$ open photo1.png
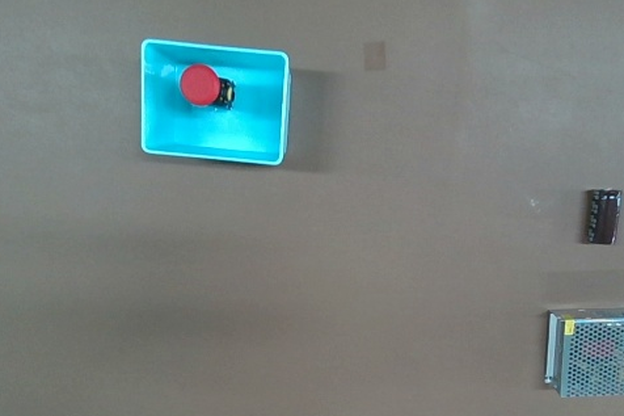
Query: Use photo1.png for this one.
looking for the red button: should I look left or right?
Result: Left
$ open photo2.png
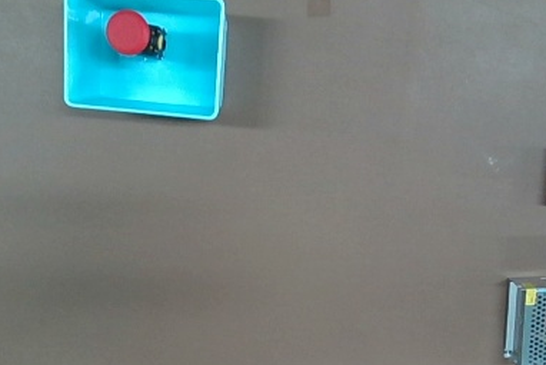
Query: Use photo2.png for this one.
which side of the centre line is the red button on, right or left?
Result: Left
